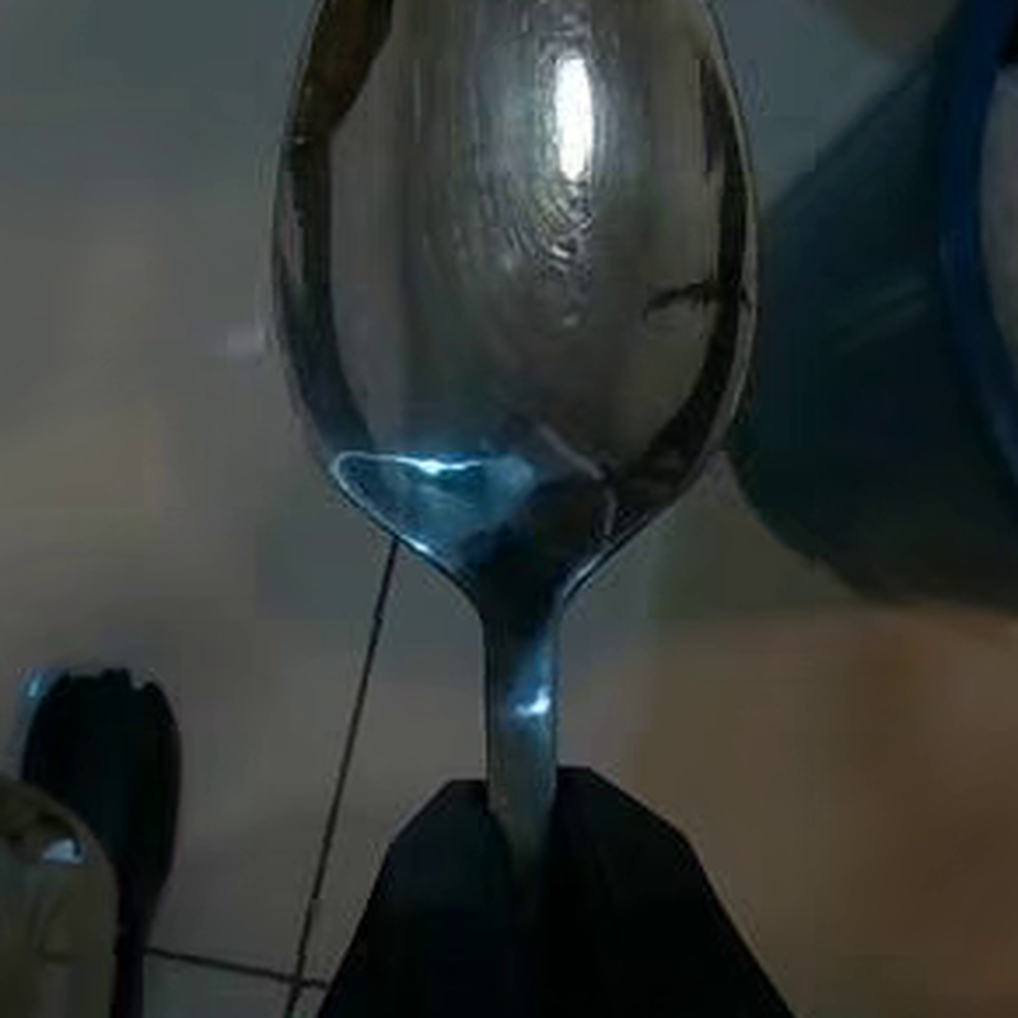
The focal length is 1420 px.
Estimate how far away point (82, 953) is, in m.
0.339
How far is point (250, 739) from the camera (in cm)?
62.5
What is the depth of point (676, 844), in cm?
9.4
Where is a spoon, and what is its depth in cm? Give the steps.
Position in the image: (519, 183)
Opposite edges: (281, 349), (750, 349)
Size in the image = 750 - 281 = 469 px
Physical size: about 4.0 cm
Depth = focal length * physical size / size in the image = 1420 * 4.0 / 469 = 12.1 cm
